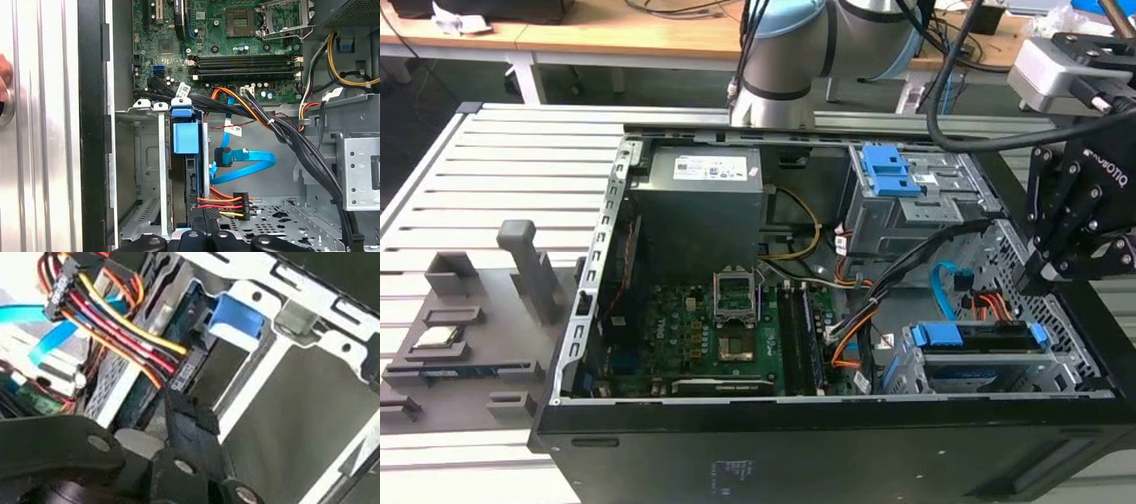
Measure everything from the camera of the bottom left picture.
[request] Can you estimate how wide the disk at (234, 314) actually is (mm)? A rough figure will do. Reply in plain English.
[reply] My estimate is 18 mm.
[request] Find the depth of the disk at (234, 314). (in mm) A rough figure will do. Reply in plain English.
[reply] Depth: 184 mm.
